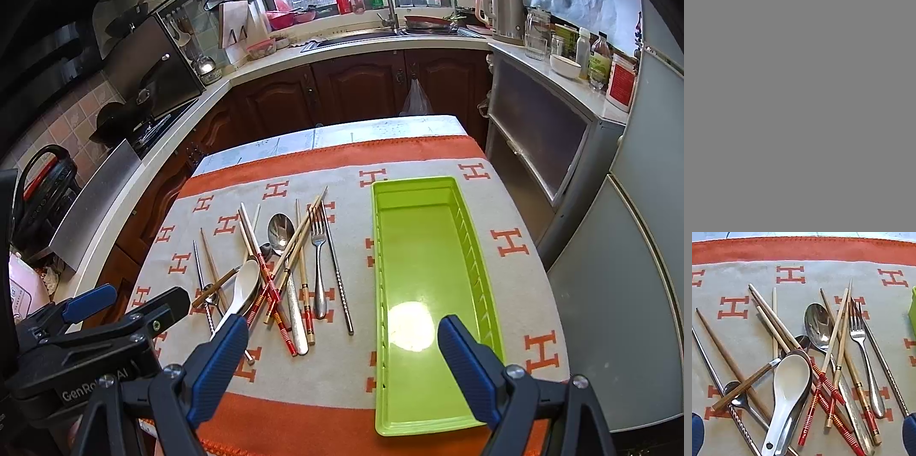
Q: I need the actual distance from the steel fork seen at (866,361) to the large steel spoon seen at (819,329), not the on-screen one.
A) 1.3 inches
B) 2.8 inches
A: B)
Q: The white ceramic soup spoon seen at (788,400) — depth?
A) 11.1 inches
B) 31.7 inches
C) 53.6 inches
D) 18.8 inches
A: A)
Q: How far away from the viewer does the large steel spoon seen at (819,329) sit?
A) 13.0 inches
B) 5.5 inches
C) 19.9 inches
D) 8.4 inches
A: A)
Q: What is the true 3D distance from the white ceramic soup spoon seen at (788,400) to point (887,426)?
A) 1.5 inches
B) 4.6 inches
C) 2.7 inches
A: B)
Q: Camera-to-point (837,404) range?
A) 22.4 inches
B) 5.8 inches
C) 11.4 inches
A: C)
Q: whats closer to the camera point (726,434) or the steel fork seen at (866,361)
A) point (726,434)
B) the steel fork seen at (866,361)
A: A)
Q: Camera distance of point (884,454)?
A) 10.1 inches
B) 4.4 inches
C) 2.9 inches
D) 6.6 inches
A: A)
